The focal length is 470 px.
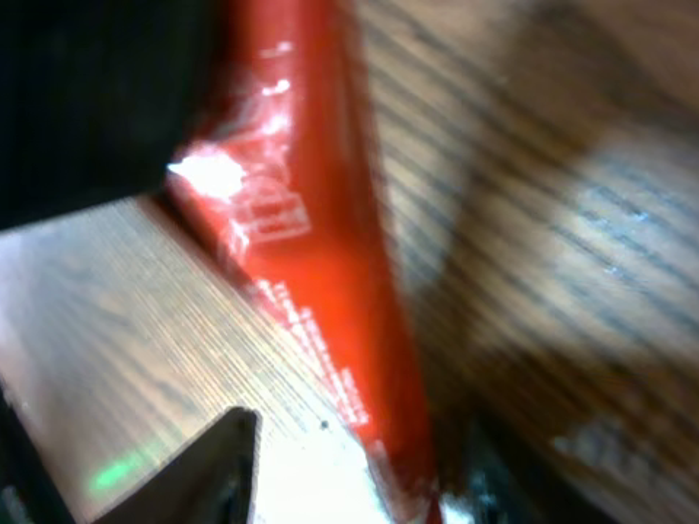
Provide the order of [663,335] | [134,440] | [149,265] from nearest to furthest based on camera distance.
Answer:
1. [663,335]
2. [149,265]
3. [134,440]

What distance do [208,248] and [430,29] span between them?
3.62 inches

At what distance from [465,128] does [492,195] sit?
13mm

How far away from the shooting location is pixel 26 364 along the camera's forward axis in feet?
0.997

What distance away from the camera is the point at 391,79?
0.304ft

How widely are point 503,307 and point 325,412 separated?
0.062 meters

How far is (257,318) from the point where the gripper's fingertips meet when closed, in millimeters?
55

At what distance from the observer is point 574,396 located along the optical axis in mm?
83

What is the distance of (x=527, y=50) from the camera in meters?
0.075

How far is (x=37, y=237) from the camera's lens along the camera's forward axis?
0.242 metres

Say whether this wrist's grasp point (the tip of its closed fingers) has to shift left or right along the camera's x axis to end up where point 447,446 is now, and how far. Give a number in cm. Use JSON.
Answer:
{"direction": "right", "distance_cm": 1.9}

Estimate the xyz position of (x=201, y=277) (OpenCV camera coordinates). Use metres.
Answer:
(-0.047, 0.005, 0.152)

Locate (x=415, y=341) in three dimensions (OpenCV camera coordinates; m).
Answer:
(0.015, 0.017, 0.103)

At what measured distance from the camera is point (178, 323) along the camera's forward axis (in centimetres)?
16.8

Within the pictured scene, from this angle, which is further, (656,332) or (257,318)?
(257,318)

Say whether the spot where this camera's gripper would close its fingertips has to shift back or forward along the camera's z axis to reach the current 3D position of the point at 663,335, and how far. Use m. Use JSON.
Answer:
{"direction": "back", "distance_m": 0.024}

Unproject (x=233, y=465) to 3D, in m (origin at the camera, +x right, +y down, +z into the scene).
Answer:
(-0.020, 0.034, 0.081)

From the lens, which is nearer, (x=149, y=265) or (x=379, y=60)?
(x=379, y=60)

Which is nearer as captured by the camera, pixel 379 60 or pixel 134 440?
pixel 379 60

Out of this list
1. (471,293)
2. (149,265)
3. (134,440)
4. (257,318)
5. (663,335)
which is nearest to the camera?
(663,335)

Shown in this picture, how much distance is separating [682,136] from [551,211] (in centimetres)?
2.1

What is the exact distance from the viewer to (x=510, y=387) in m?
0.090

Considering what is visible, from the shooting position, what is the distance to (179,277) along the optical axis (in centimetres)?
16.0

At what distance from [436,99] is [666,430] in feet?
0.225

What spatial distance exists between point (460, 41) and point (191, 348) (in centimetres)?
13.1

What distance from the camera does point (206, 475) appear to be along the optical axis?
6.8 centimetres

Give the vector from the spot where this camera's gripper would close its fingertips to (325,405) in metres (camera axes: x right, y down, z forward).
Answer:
(-0.009, 0.004, 0.032)
